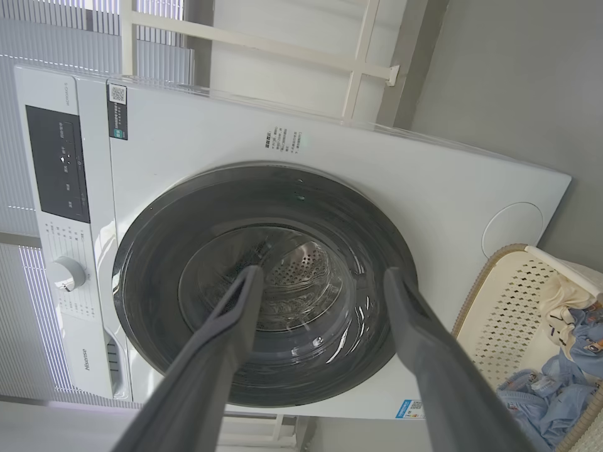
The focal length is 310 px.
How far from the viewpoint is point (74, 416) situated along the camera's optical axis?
5.831ft

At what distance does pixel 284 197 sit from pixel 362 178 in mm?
113

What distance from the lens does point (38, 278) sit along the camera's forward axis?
4.525 ft

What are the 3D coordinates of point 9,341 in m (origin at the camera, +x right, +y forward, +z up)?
(-1.451, 1.538, -0.572)

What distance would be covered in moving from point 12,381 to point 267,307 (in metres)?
1.979

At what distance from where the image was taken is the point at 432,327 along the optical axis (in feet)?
0.287

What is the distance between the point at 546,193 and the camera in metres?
0.448

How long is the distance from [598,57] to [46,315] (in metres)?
2.067

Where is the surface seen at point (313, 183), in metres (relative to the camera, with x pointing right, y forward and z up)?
(0.015, 0.389, 0.053)

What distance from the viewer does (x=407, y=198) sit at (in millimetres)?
443

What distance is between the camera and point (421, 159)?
420 mm

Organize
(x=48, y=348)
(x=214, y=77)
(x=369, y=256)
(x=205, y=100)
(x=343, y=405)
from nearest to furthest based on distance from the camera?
1. (x=205, y=100)
2. (x=369, y=256)
3. (x=343, y=405)
4. (x=214, y=77)
5. (x=48, y=348)

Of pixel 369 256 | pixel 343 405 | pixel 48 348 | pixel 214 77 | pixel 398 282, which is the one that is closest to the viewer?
pixel 398 282

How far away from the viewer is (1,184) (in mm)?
1185

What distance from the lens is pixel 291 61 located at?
1.064m

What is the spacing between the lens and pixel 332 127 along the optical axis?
40.0cm

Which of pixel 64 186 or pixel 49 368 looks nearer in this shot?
pixel 64 186

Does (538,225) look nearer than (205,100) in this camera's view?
No

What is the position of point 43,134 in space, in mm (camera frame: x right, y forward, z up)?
(-329, 398, 117)

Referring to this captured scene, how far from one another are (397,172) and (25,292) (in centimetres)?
173.7

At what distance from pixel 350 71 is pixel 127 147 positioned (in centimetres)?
90.3

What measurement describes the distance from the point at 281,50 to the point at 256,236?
0.787 meters

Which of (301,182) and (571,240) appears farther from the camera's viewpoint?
(571,240)
